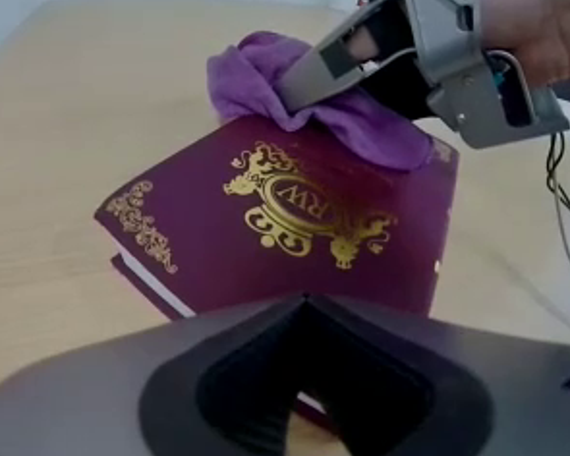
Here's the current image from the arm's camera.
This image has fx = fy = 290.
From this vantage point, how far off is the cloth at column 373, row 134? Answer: 18.3 centimeters
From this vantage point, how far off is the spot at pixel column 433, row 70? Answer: 11.3 centimeters
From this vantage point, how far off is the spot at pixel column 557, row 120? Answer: 11.1 centimeters
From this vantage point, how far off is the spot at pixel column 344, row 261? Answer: 14.2 centimeters
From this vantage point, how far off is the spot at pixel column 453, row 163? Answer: 21.0 centimeters
